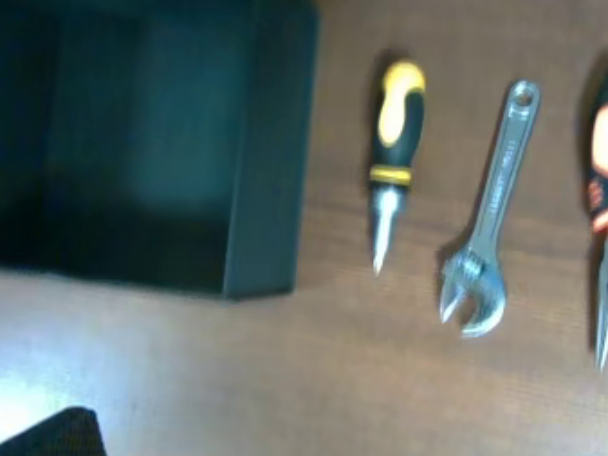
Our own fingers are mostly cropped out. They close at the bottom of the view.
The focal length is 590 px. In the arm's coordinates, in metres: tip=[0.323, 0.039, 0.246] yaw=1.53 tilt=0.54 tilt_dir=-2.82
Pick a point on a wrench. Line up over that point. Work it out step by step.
Wrench: pixel (473, 280)
Spot straight below the gripper: (475, 320)
Error right in the image ≈ 0.000 m
Error up in the image ≈ 0.023 m
Image right, in the arm's axes = (cos(yaw), sin(yaw)) = (cos(1.53), sin(1.53)) = (0.041, 0.999)
Image up, in the arm's axes = (-sin(yaw), cos(yaw)) = (-0.999, 0.041)
Move = error right × image right + error up × image up = 0.000 × (0.041, 0.999) + 0.023 × (-0.999, 0.041) = (-0.023, 0.001) m
New position = tip + move = (0.323, 0.039) + (-0.023, 0.001) = (0.300, 0.040) m
Distance to move = √((-0.023)² + 0.001²) = 0.023 m
Already lined up (within 0.02 m)? 0.023 ≥ 0.02, so no
